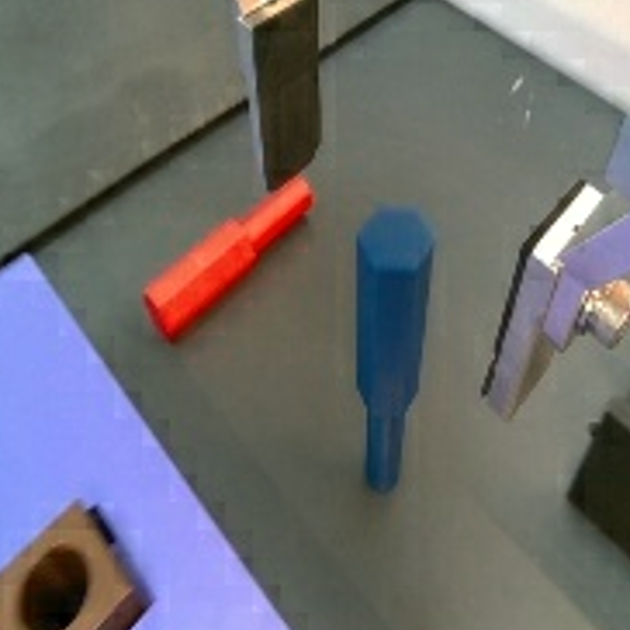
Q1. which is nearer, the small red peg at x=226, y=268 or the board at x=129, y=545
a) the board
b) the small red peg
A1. a

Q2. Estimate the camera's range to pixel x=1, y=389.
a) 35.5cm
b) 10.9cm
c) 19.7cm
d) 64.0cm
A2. c

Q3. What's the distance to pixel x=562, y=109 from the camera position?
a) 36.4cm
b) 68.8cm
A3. a

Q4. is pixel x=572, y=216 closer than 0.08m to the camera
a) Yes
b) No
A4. b

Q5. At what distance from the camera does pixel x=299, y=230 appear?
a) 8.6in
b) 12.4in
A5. b

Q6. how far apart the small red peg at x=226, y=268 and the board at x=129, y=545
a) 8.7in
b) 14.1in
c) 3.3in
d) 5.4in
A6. d

